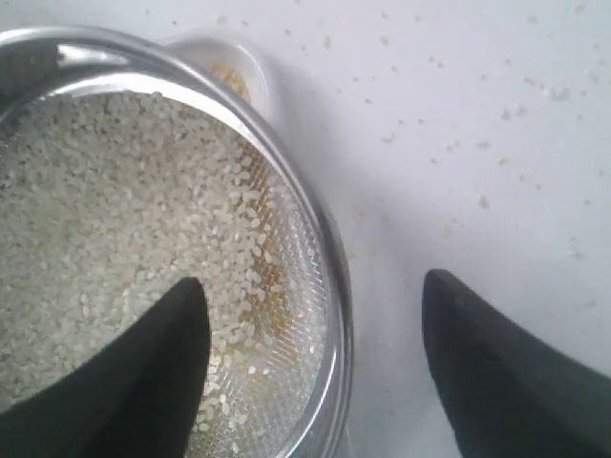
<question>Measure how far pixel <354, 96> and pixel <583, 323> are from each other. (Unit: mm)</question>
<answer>126 mm.</answer>
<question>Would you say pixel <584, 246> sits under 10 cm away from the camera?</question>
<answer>No.</answer>
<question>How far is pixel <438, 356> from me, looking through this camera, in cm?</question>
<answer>9.1 cm.</answer>
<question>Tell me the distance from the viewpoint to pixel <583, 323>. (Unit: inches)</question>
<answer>7.2 in.</answer>
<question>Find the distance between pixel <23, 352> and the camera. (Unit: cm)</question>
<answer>18.3 cm.</answer>
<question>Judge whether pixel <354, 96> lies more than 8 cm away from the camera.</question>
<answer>Yes.</answer>
